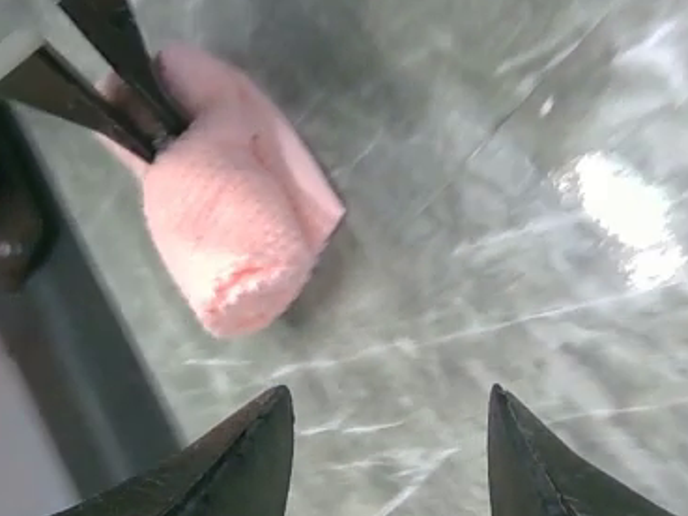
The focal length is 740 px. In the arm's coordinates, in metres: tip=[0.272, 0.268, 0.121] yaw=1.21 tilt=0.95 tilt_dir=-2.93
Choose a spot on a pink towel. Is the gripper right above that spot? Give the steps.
Pink towel: at (242, 208)
Where the gripper would land: (601, 341)
Error right in the picture: about -0.134 m
Error up in the picture: about 0.044 m
Picture right, in the arm's axes = (cos(yaw), sin(yaw)) = (cos(1.21), sin(1.21)) = (0.353, 0.936)
Picture up, in the arm's axes = (-sin(yaw), cos(yaw)) = (-0.936, 0.353)
Move = error right * picture right + error up * picture up = -0.134 * (0.353, 0.936) + 0.044 * (-0.936, 0.353) = (-0.088, -0.110) m
Target = tip + move = (0.272, 0.268) + (-0.088, -0.110) = (0.184, 0.158) m
Length of the move = sqrt((-0.088)^2 + (-0.110)^2) = 0.141 m
Lined up (within 0.02 m)? 0.141 >= 0.02, so no
